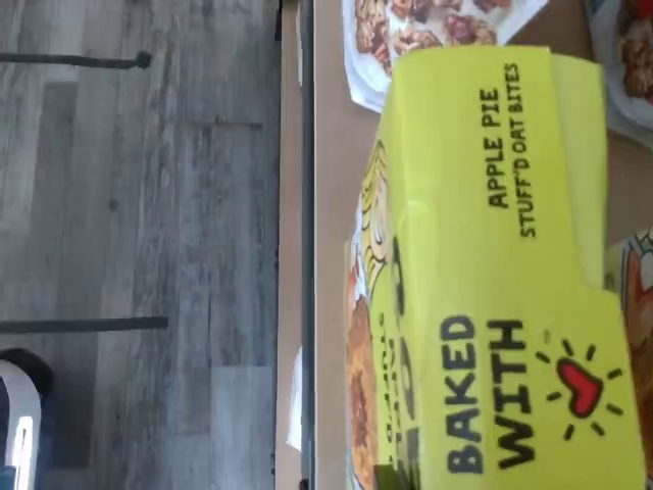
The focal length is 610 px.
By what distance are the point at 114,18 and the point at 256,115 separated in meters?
0.31

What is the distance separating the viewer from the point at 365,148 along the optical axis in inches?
11.80

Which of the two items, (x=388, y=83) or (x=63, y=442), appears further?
(x=63, y=442)

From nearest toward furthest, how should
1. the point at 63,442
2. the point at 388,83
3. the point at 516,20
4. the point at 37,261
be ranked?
1. the point at 516,20
2. the point at 388,83
3. the point at 63,442
4. the point at 37,261

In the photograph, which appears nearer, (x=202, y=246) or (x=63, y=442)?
(x=63, y=442)

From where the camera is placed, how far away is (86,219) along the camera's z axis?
3.292ft

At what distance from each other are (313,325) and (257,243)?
2.486ft

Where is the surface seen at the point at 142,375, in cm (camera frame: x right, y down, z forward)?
(-29.6, 18.2, 94.7)

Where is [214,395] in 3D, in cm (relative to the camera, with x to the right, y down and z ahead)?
(-18.6, 21.5, 95.1)

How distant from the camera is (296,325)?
0.92 m

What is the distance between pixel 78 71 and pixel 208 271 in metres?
0.42

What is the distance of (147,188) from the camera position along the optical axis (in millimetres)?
1029

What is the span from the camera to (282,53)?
1053 millimetres

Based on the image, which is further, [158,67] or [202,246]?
[158,67]

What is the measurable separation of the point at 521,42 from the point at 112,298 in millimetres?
804

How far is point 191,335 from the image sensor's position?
0.97 m

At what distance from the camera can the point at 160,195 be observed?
40.51 inches

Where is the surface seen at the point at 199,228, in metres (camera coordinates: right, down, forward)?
(-0.225, -0.047, 1.021)

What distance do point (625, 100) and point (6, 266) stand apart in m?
0.94

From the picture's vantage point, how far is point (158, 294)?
3.224ft

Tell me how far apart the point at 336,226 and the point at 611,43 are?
167mm

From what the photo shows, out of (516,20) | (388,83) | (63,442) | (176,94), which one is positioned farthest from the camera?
(176,94)

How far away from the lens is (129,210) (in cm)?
101.5
